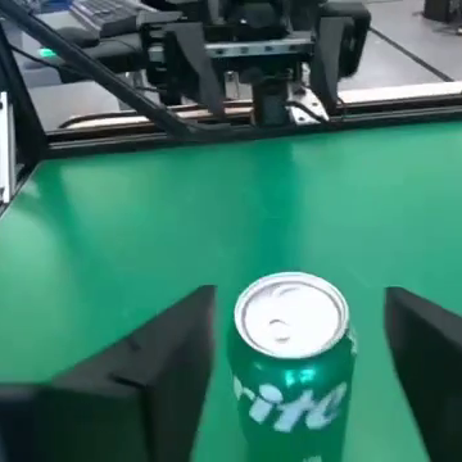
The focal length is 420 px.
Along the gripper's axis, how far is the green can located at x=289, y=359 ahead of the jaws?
4.8 cm.
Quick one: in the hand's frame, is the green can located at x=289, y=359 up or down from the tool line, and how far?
5.6 cm down.
